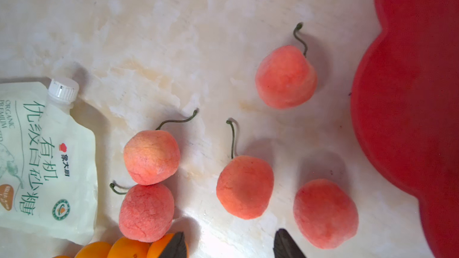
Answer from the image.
[request] If the white printed pouch were pushed sideways toward the image's middle, would it go right or left?
[reply] Right
[request] Of two statements, 'the red flower-shaped fruit bowl seen at (416, 49) is left of the centre' and 'the red flower-shaped fruit bowl seen at (416, 49) is right of the centre', which is true, the second or the first?
[reply] The second
